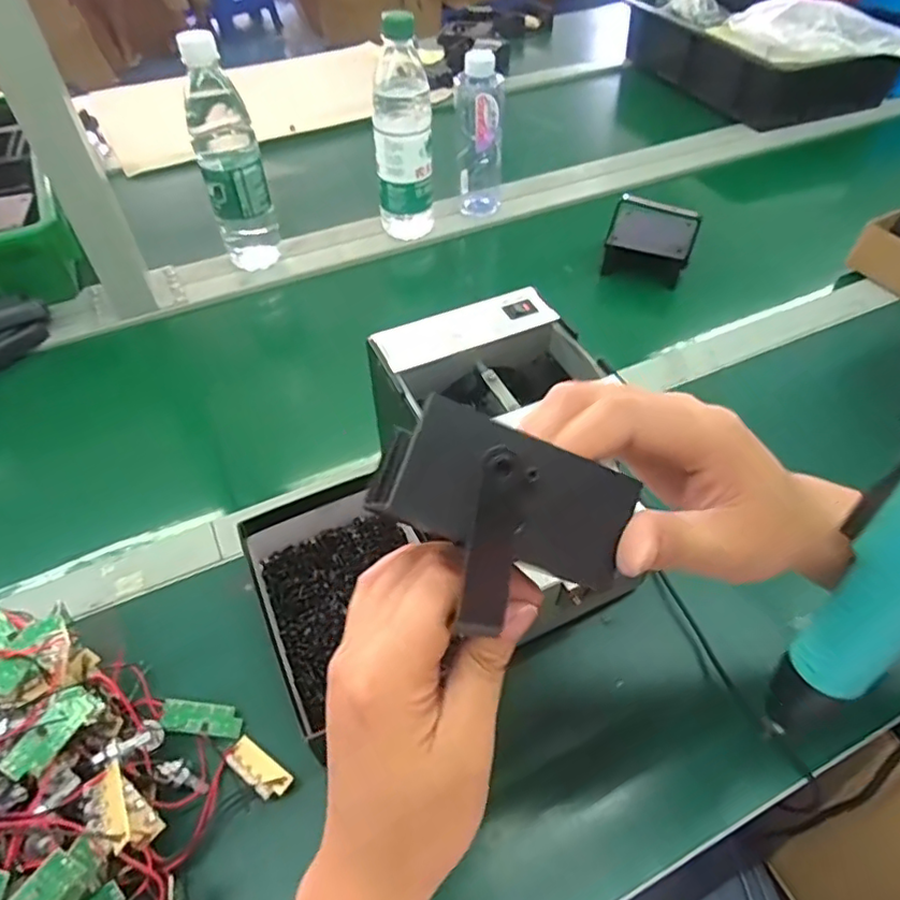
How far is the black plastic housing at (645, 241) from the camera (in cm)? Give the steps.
Edge pixels: (606, 234), (690, 255)
Actual size: about 9.8 cm
Size in the image = sqrt((690 - 606)^2 + (255 - 234)^2) = 87 px
Focal length: about 620 px
Distance = focal length * actual size / size in the image = 620 * 9.8 / 87 = 69.8 cm
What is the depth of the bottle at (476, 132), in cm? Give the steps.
Edge pixels: (479, 48), (479, 216)
Actual size: about 20.2 cm
Size in the image = 216 - 48 = 168 px
Distance = focal length * actual size / size in the image = 620 * 20.2 / 168 = 74.5 cm
